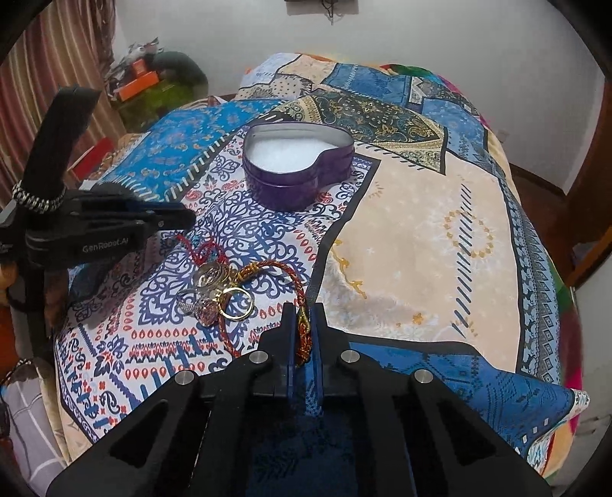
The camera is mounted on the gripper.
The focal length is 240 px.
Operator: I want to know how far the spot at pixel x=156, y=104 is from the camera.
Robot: About 1115 mm
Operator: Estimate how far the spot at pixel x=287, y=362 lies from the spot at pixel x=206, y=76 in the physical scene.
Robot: About 1908 mm
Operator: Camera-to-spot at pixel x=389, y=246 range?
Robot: About 156 mm
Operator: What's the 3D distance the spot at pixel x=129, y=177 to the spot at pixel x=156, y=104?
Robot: About 1468 mm
